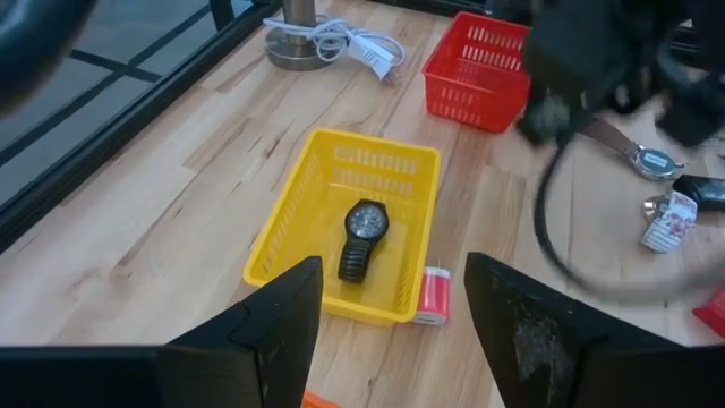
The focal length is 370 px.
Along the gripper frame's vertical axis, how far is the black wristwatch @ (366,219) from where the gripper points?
59 mm down.
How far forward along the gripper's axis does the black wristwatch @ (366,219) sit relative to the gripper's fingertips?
192 mm.
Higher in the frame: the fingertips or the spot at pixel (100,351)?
The fingertips.
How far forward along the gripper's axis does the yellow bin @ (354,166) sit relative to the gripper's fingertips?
231 mm.
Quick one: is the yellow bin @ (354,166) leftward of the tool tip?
Yep.
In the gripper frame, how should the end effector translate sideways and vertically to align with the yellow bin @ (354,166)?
21 mm left / 23 mm down.
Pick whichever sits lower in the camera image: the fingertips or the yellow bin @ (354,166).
The fingertips.
